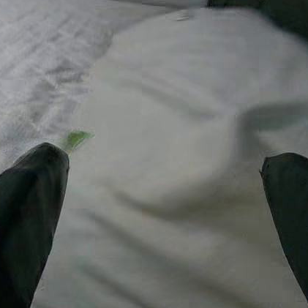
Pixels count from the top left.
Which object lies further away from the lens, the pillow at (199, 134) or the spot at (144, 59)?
The more distant is the spot at (144, 59).
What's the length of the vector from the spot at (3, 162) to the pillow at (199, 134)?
I get 11.2 inches.
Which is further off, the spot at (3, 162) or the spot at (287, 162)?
It's the spot at (3, 162).
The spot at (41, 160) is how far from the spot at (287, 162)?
Just about 2.9 inches.
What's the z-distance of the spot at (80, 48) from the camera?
About 28.6 inches.
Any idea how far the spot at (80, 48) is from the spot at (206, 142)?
About 25.6 inches.
